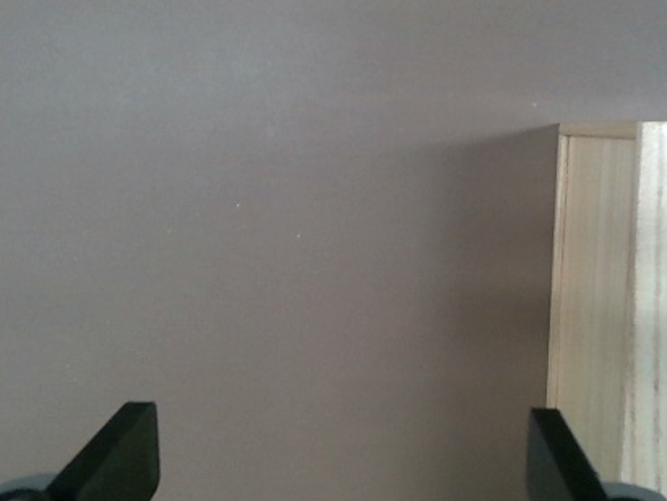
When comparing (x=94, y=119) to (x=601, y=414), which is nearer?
(x=601, y=414)

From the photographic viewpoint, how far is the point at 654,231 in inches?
14.94

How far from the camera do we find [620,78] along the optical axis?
1.838 ft

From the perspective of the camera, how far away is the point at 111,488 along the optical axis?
0.134 metres

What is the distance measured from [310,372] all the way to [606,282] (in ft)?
1.029

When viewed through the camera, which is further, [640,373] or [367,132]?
[367,132]

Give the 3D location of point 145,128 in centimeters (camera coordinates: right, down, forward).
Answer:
(-18.2, -11.9, 61.9)

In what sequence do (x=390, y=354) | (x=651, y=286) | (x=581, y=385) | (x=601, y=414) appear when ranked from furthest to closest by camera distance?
(x=390, y=354), (x=581, y=385), (x=601, y=414), (x=651, y=286)

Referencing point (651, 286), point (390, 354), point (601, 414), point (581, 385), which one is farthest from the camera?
point (390, 354)

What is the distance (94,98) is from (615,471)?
553 millimetres

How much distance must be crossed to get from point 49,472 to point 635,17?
29.31 inches

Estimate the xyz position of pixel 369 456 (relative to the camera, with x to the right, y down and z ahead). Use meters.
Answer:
(0.038, 0.210, 0.657)

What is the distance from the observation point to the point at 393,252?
61.5cm

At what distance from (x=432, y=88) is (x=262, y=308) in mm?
273

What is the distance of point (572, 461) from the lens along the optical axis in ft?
0.410

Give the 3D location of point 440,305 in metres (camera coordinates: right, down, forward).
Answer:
(0.106, 0.054, 0.619)

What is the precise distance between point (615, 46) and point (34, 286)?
2.023ft

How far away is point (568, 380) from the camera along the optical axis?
55.7cm

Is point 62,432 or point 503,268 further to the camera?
point 62,432

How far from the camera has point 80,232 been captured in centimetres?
64.6

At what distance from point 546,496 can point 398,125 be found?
19.00 inches

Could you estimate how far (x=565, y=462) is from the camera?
0.124 meters

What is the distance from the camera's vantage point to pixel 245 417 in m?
0.663
